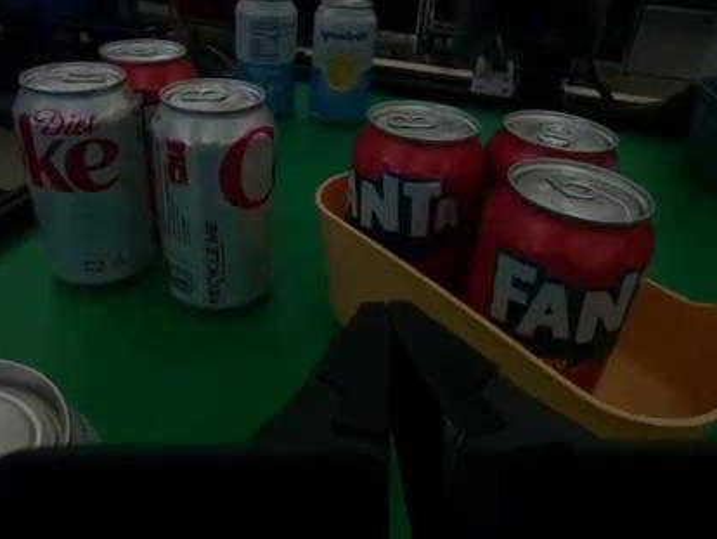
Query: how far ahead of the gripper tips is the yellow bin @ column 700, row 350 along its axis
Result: 5.7 in
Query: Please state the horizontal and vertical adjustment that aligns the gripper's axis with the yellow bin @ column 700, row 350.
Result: 6.8 in right; 3.7 in down
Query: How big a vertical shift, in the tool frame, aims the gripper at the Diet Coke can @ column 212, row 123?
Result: 0.5 in up
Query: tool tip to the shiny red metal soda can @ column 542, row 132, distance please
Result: 7.8 in
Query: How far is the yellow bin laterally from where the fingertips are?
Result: 6.8 in right
